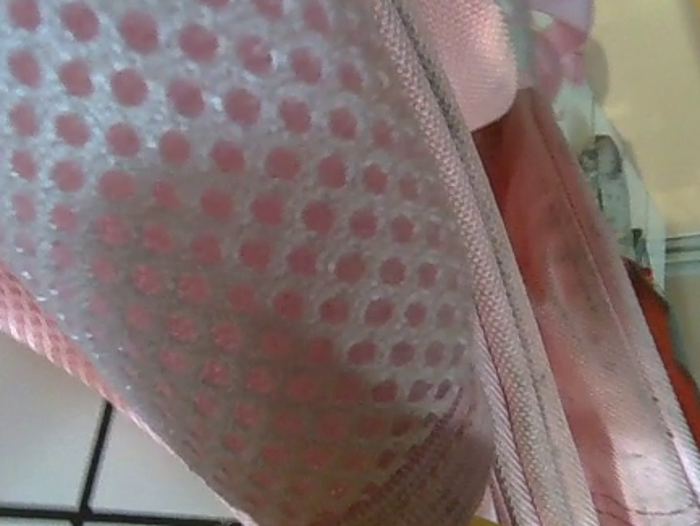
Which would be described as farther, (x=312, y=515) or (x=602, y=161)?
(x=602, y=161)

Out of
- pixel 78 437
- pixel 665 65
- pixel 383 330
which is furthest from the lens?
pixel 665 65

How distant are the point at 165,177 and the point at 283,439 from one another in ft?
0.087

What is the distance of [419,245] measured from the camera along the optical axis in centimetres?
6.1

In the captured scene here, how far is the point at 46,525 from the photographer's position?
0.560 feet

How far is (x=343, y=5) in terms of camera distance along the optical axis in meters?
0.055

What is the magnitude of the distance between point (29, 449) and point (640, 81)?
1.875ft

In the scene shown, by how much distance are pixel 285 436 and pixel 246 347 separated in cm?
1.0

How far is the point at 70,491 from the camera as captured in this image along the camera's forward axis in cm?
17.7

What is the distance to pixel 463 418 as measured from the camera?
2.61 inches

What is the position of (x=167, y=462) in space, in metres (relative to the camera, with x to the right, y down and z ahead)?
(-0.057, 0.063, 0.202)

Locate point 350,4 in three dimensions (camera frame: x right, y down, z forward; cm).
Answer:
(0.0, -2.2, 5.5)

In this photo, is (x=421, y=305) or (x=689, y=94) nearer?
(x=421, y=305)

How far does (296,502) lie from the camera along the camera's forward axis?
0.209ft

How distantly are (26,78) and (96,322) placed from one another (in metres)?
0.020

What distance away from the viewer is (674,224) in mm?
801

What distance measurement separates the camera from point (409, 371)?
0.062m

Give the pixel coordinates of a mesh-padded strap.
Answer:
[219, 238]
